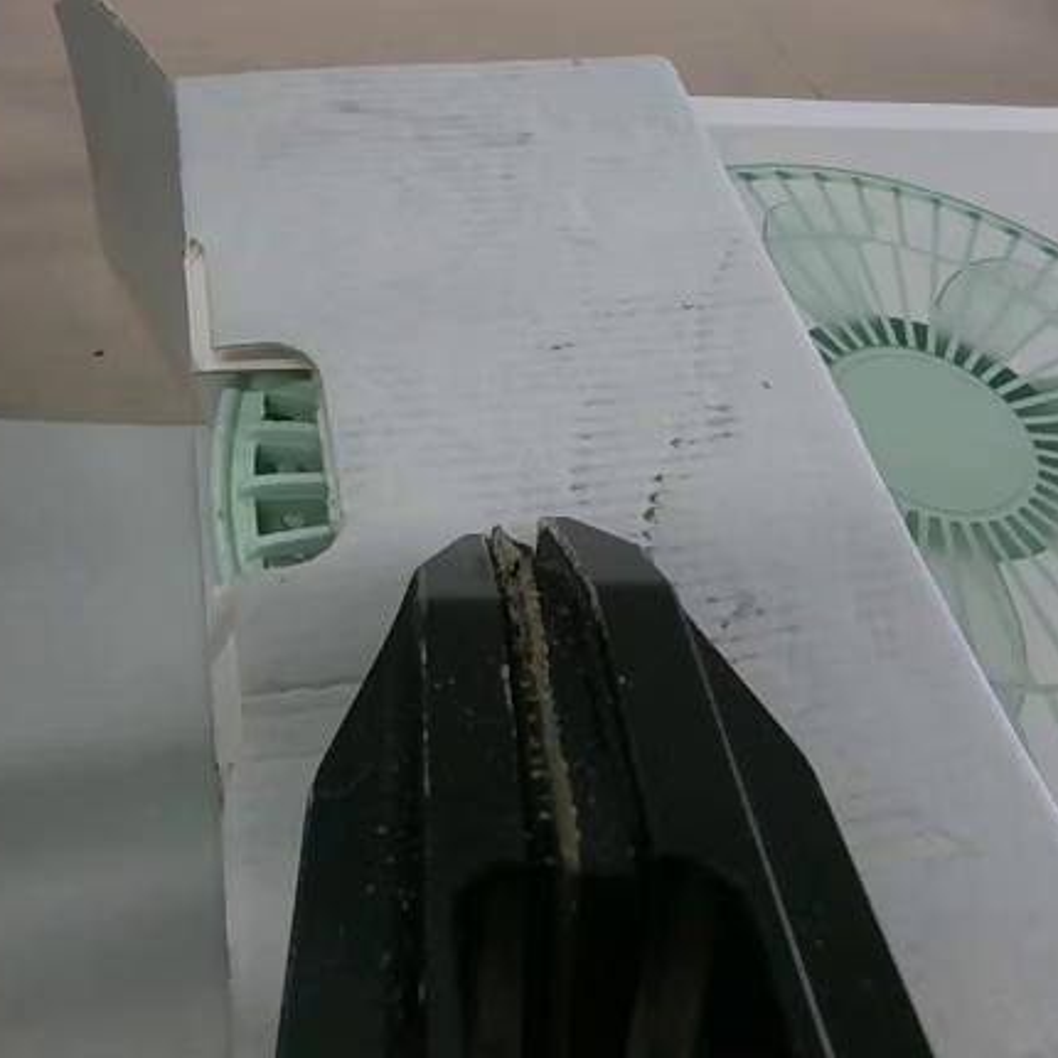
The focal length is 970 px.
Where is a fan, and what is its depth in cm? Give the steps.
Location: (266, 508)
Opposite edges: (213, 478), (331, 472)
Size in pixels = √((331 - 213)² + (478 - 472)²) = 118 px
True size ≈ 1.4 cm
Distance from the camera = focal length × true size / size in pixels = 970 × 1.4 / 118 = 11.5 cm
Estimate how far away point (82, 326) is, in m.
0.221
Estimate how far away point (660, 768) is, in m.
0.062
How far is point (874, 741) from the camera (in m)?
0.099
